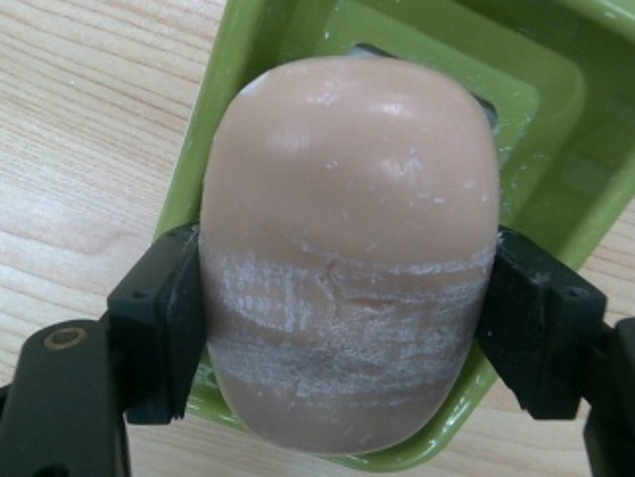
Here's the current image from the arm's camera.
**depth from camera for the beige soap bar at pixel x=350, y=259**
Roughly 2.7 inches.

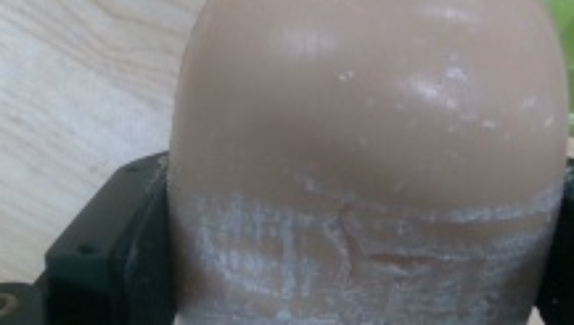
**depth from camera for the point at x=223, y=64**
Roughly 2.7 inches.

